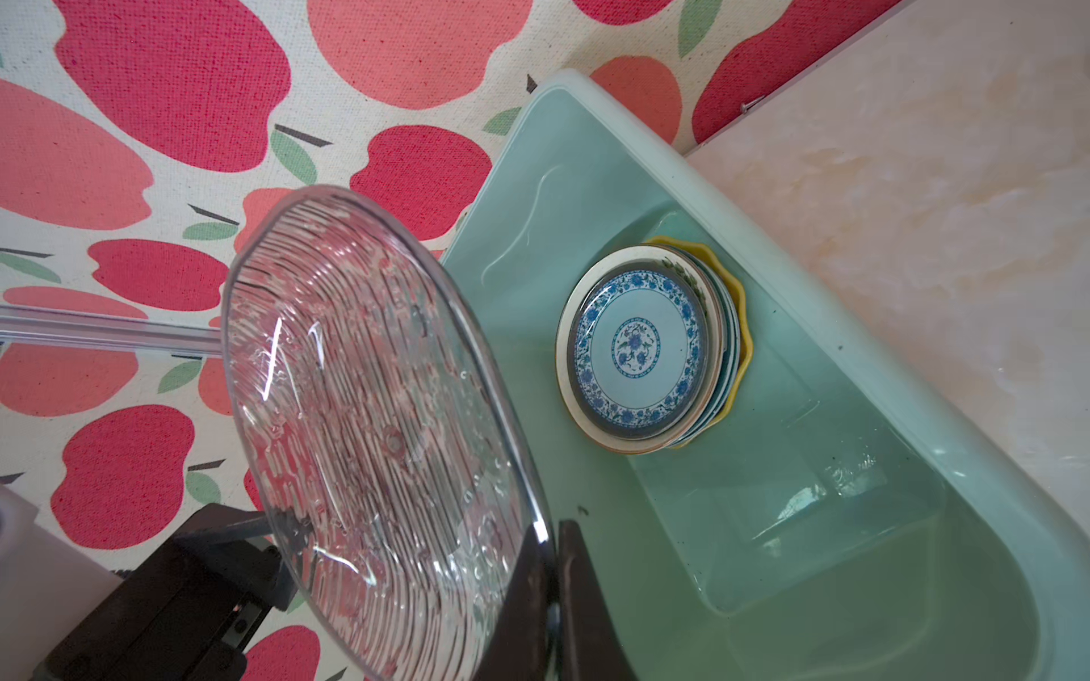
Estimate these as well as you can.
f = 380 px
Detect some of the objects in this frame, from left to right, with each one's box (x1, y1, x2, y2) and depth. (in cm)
- blue floral plate: [557, 246, 724, 453], 35.8 cm
- yellow scalloped plate: [647, 236, 754, 432], 34.9 cm

